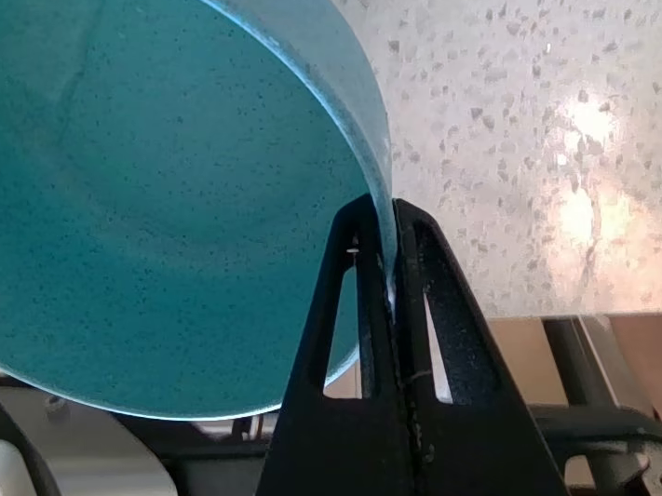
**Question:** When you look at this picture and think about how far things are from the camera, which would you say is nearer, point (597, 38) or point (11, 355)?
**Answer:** point (11, 355)

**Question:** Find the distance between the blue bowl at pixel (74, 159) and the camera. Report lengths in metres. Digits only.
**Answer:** 0.155

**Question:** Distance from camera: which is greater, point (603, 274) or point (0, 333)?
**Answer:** point (603, 274)

